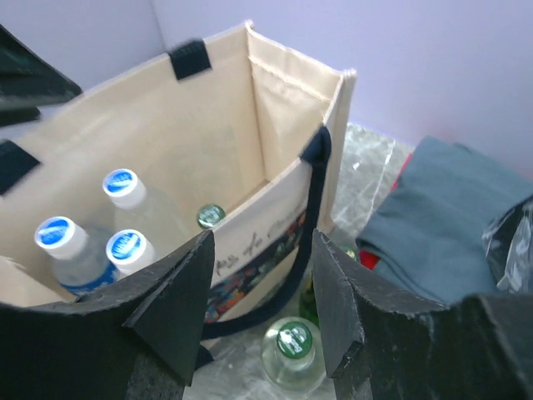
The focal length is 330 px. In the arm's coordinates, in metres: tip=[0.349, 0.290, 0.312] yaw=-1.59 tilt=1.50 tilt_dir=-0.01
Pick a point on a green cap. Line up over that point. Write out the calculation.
Green cap: pixel (295, 337)
Spot straight below the gripper: (280, 329)
Offset right in the picture ≈ 0.012 m
Offset up in the picture ≈ -0.013 m
Picture right, in the arm's axes = (cos(yaw), sin(yaw)) = (cos(-1.59), sin(-1.59)) = (-0.019, -1.000)
Picture up, in the arm's axes = (-sin(yaw), cos(yaw)) = (1.000, -0.019)
Move = offset right × picture right + offset up × picture up = 0.012 × (-0.019, -1.000) + (-0.013) × (1.000, -0.019) = (-0.013, -0.012) m
Target = tip + move = (0.349, 0.290) + (-0.013, -0.012) = (0.336, 0.278) m
Distance to move = √((-0.013)² + (-0.012)²) = 0.018 m
Lined up before moving (within 0.02 m)? 0.018 < 0.02, so yes
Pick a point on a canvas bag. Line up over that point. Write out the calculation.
Canvas bag: pixel (213, 120)
Spot straight below the gripper: (280, 329)
Offset right in the picture ≈ -0.075 m
Offset up in the picture ≈ 0.227 m
Picture right, in the arm's axes = (cos(yaw), sin(yaw)) = (cos(-1.59), sin(-1.59)) = (-0.019, -1.000)
Picture up, in the arm's axes = (-sin(yaw), cos(yaw)) = (1.000, -0.019)
Move = offset right × picture right + offset up × picture up = -0.075 × (-0.019, -1.000) + 0.227 × (1.000, -0.019) = (0.228, 0.071) m
Target = tip + move = (0.349, 0.290) + (0.228, 0.071) = (0.577, 0.361) m
Distance to move = √(0.228² + 0.071²) = 0.239 m
Lined up before moving (within 0.02 m)? 0.239 ≥ 0.02, so no
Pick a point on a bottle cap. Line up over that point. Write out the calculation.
Bottle cap: pixel (58, 235)
Spot straight below the gripper: (280, 329)
Offset right in the picture ≈ -0.177 m
Offset up in the picture ≈ 0.057 m
Picture right, in the arm's axes = (cos(yaw), sin(yaw)) = (cos(-1.59), sin(-1.59)) = (-0.019, -1.000)
Picture up, in the arm's axes = (-sin(yaw), cos(yaw)) = (1.000, -0.019)
Move = offset right × picture right + offset up × picture up = -0.177 × (-0.019, -1.000) + 0.057 × (1.000, -0.019) = (0.060, 0.176) m
Target = tip + move = (0.349, 0.290) + (0.060, 0.176) = (0.409, 0.466) m
Distance to move = √(0.060² + 0.176²) = 0.186 m
Lined up before moving (within 0.02 m)? 0.186 ≥ 0.02, so no
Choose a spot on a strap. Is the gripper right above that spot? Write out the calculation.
Strap: pixel (317, 153)
Spot straight below the gripper: (280, 329)
Offset right in the picture ≈ 0.033 m
Offset up in the picture ≈ 0.093 m
Picture right, in the arm's axes = (cos(yaw), sin(yaw)) = (cos(-1.59), sin(-1.59)) = (-0.019, -1.000)
Picture up, in the arm's axes = (-sin(yaw), cos(yaw)) = (1.000, -0.019)
Move = offset right × picture right + offset up × picture up = 0.033 × (-0.019, -1.000) + 0.093 × (1.000, -0.019) = (0.092, -0.035) m
Target = tip + move = (0.349, 0.290) + (0.092, -0.035) = (0.441, 0.255) m
Distance to move = √(0.092² + (-0.035)²) = 0.098 m
Lined up (within 0.02 m)? 0.098 ≥ 0.02, so no
